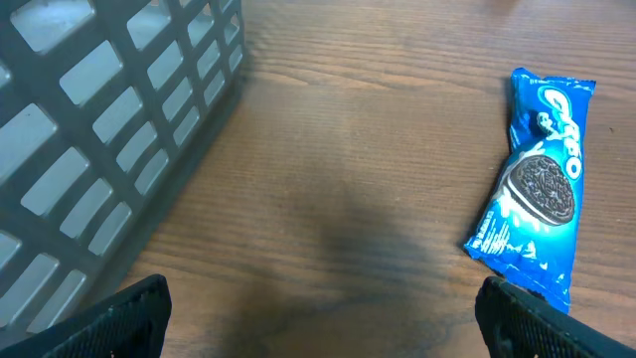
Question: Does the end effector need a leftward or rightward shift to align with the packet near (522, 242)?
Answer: right

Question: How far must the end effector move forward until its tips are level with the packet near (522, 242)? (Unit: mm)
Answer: 80 millimetres

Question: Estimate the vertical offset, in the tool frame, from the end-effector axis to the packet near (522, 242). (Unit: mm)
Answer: down by 42 millimetres

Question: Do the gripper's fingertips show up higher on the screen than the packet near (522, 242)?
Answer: no

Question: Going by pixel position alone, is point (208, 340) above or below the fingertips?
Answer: below

